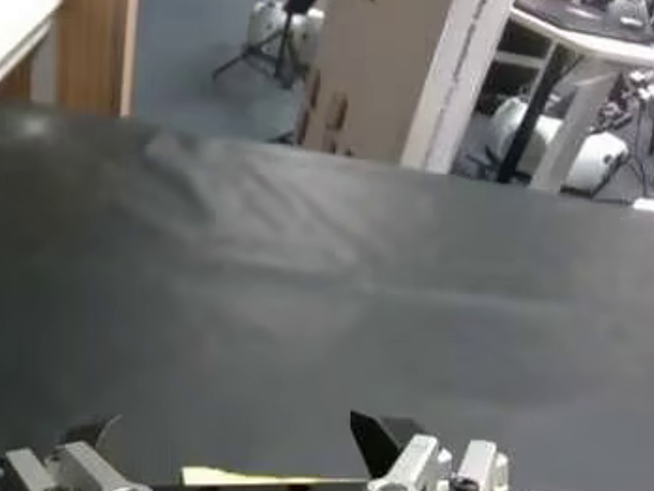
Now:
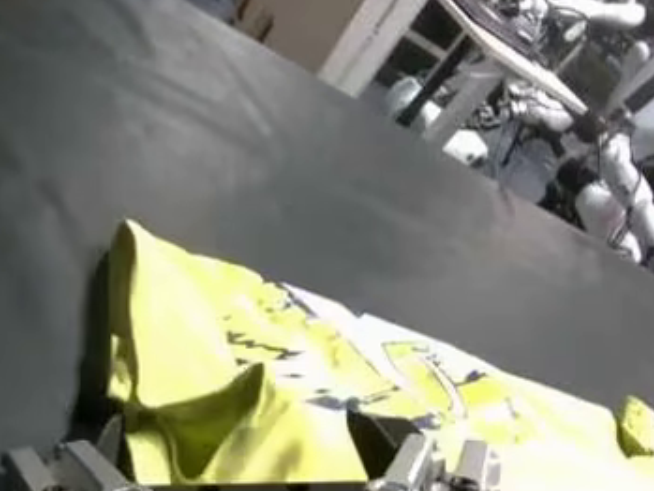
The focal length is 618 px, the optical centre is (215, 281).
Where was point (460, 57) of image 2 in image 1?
[560, 63]
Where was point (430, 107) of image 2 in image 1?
[544, 122]
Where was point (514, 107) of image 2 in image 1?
[643, 94]
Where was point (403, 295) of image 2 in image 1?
[570, 413]
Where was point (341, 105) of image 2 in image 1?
[434, 188]
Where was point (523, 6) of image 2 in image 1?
out of view
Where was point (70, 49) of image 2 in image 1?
[119, 242]
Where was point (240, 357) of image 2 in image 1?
out of view
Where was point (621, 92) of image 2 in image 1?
out of view
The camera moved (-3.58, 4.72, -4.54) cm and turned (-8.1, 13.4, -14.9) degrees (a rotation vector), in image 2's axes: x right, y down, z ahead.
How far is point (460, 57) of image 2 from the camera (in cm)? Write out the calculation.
Match in image 1: (560, 63)
Lens distortion: small
Corrected for the turn = (560, 63) rotated by (8.1, -13.4, 14.9) degrees = (453, 64)
Shift in x = 453 − 460 = -7 px, too small to triangulate
Estimated depth ≈ 231.5 cm
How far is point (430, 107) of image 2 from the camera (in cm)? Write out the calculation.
Match in image 1: (544, 122)
Lens distortion: small
Corrected for the turn = (544, 122) rotated by (8.1, -13.4, 14.9) degrees = (423, 114)
Shift in x = 423 − 430 = -7 px, too small to triangulate
Estimated depth ≈ 284.8 cm
